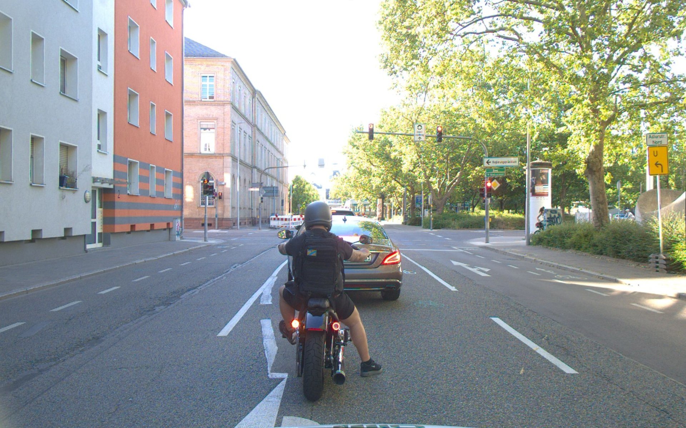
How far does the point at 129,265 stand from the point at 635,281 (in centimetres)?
1360

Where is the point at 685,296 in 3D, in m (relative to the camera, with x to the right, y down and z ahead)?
(6.71, 1.64, 11.49)

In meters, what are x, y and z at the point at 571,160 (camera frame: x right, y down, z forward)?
(8.32, -1.77, 21.50)

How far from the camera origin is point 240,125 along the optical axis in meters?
53.5

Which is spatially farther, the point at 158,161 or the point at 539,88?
the point at 158,161

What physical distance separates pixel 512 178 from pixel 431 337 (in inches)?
2158

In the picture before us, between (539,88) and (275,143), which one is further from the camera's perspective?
(275,143)

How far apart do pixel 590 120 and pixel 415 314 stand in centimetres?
1454

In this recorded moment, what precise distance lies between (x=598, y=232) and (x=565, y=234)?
264 cm

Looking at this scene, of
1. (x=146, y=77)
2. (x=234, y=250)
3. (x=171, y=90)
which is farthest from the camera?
(x=171, y=90)

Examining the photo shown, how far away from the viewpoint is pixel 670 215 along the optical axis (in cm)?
1755

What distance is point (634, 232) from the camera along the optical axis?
17127mm

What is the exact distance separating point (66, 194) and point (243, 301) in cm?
1067

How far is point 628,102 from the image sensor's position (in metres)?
21.0

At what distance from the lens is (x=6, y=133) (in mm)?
14941

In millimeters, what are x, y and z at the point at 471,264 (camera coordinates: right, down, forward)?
(3802, 1581, 17859)

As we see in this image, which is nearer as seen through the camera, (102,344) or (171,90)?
(102,344)

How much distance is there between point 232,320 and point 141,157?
1829 centimetres

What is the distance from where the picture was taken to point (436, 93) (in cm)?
2391

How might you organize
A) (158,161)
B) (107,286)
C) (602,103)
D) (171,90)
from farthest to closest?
(171,90) → (158,161) → (602,103) → (107,286)

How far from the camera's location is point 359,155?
250ft

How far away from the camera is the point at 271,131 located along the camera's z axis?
7607 cm

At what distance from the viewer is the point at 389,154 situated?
2743 inches
